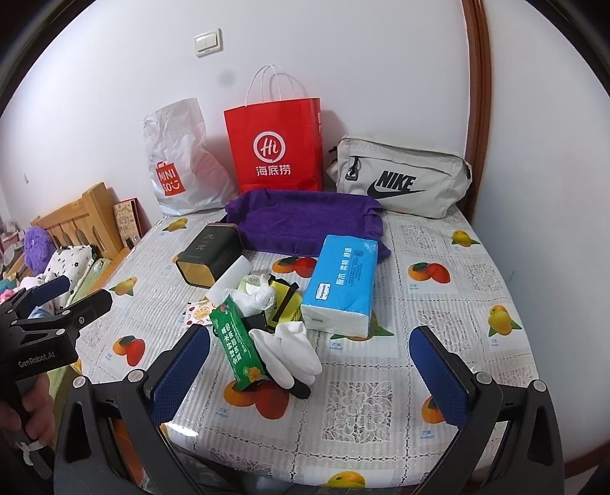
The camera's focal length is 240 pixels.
<question>Estimate how far from the lens the plush purple towel is.</question>
<answer>~21 inches</answer>
<question>gripper aperture needed for the blue tissue pack?</question>
<answer>~3 inches</answer>
<question>Which sits further from the lens, the white plastic bag @ (189, 181) or the blue tissue pack?</question>
<answer>the white plastic bag</answer>
